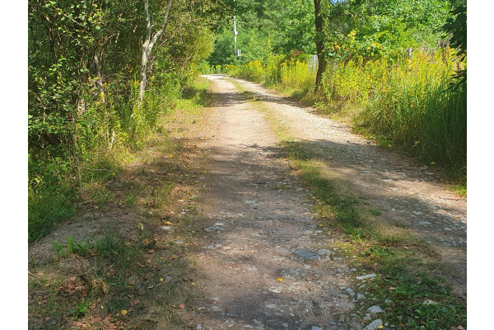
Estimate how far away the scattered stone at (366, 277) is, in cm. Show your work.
Opposite edges: (356, 279), (375, 275)
Actual size ~ 17.5 cm
Size in pixels = sqrt((375 - 356)**2 + (279 - 275)**2) = 19 px
Focal length ~ 410 px
Depth = focal length * actual size / size in pixels = 410 * 17.5 / 19 = 377.6 cm
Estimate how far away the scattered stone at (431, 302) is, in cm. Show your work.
Opposite edges: (423, 302), (437, 302)
Actual size ~ 11.1 cm
Size in pixels = 437 - 423 = 14 px
Depth = focal length * actual size / size in pixels = 410 * 11.1 / 14 = 325.1 cm
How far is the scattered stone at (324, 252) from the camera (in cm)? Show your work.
Opposite edges: (317, 252), (333, 252)
Actual size ~ 16.1 cm
Size in pixels = 333 - 317 = 16 px
Depth = focal length * actual size / size in pixels = 410 * 16.1 / 16 = 412.6 cm
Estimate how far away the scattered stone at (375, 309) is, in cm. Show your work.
Opposite edges: (367, 311), (382, 308)
Actual size ~ 11.7 cm
Size in pixels = sqrt((382 - 367)**2 + (311 - 308)**2) = 15 px
Depth = focal length * actual size / size in pixels = 410 * 11.7 / 15 = 319.8 cm
